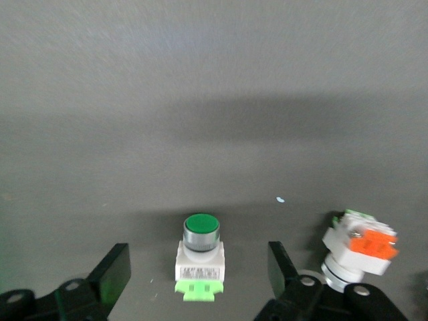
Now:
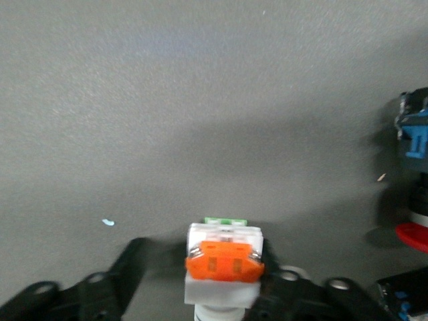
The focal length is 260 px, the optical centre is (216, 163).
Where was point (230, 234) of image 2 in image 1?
[375, 226]
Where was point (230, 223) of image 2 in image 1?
[366, 217]
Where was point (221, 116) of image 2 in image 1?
[389, 146]
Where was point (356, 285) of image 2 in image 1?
on the gripper
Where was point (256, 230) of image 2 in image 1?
[386, 226]
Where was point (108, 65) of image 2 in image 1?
[331, 91]
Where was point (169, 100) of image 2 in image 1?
[361, 127]
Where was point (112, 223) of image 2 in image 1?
[283, 200]
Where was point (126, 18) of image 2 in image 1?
[359, 62]
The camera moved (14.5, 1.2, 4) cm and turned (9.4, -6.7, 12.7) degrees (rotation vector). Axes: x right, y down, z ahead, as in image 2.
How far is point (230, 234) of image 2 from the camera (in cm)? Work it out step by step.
Match in image 1: (375, 226)
Lens distortion: small
Corrected for the turn = (375, 226) rotated by (-9.4, 6.7, -12.7) degrees = (446, 235)
Disparity in x = 446 - 230 = 216 px
Pixels from centre = 446 - 216 = 230 px
Depth = (focal length * move right - pixels from centre * move ahead) / disparity = (260 * 14.5 - 230 * 4) / 216 = (3770 - 920) / 216 = 2850 / 216 = 13.2 cm
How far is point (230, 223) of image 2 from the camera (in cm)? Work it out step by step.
Match in image 1: (366, 217)
Lens distortion: small
Corrected for the turn = (366, 217) rotated by (-9.4, 6.7, -12.7) degrees = (431, 227)
Disparity in x = 431 - 230 = 201 px
Pixels from centre = 431 - 216 = 215 px
Depth = (focal length * move right - pixels from centre * move ahead) / disparity = (260 * 14.5 - 215 * 4) / 201 = (3770 - 860) / 201 = 2910 / 201 = 14.5 cm
